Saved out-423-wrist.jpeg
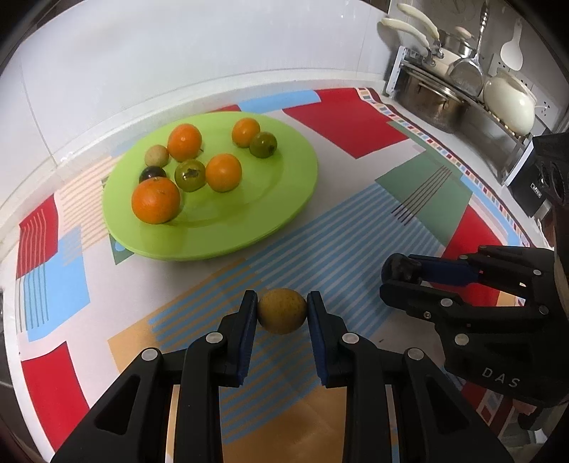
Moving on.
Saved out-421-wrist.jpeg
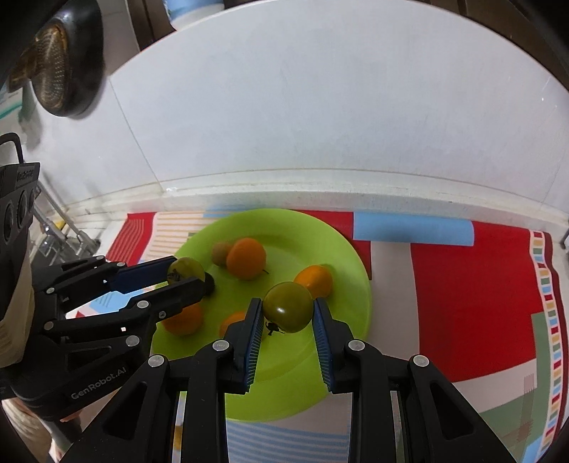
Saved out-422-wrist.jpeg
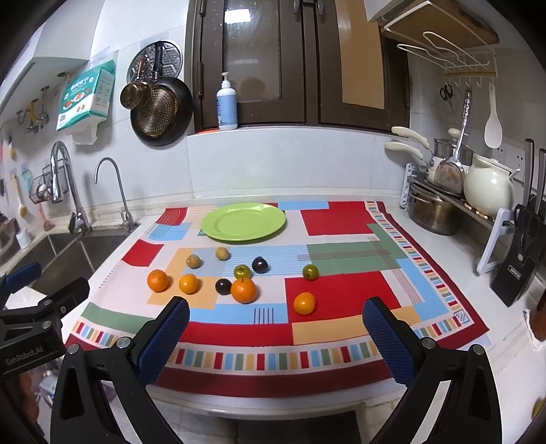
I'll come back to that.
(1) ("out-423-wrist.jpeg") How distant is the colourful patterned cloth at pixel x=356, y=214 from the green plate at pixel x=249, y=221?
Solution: About 98 millimeters
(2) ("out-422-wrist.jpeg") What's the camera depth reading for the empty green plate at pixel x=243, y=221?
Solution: About 558 millimeters
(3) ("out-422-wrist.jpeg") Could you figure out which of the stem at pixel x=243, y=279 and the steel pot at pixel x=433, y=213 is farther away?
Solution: The steel pot
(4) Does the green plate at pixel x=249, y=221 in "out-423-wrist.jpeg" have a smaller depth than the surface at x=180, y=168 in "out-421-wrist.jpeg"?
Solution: Yes
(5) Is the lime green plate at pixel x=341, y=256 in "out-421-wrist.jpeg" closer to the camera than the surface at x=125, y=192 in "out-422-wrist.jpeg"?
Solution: Yes
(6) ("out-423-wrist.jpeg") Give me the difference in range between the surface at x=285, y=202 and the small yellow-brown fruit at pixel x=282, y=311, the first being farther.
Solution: About 66 millimeters
